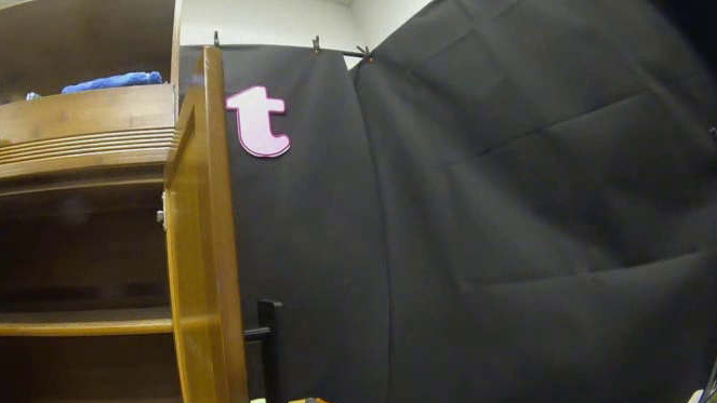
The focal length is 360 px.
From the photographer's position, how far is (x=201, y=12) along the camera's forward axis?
6.209 ft

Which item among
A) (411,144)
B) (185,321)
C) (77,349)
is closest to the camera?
(185,321)

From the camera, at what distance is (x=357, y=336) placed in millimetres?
1022

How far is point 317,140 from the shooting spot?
116.6cm

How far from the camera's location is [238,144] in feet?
3.42

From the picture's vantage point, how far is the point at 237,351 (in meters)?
0.15

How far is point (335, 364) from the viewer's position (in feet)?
3.20

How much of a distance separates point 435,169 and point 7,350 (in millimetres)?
1290

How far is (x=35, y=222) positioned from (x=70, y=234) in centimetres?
10.3

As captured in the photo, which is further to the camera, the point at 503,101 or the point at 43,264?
the point at 503,101

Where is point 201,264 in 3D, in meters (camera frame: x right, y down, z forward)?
(-0.093, 0.042, 0.187)

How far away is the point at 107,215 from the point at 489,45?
1160mm

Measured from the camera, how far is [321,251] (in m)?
1.06

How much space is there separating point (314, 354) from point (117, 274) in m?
0.66

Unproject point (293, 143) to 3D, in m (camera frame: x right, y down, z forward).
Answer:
(-0.204, -0.222, 1.124)

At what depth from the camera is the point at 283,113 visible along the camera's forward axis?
1.14 meters

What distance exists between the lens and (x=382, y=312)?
1.07m

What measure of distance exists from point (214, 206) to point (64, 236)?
0.68 metres

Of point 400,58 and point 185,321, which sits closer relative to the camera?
point 185,321

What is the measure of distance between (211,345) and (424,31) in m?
1.31

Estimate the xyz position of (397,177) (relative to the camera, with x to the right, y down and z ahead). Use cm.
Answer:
(13.4, -9.2, 116.9)

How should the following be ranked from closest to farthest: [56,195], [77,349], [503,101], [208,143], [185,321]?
1. [208,143]
2. [185,321]
3. [56,195]
4. [77,349]
5. [503,101]

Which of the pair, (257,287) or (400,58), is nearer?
(257,287)
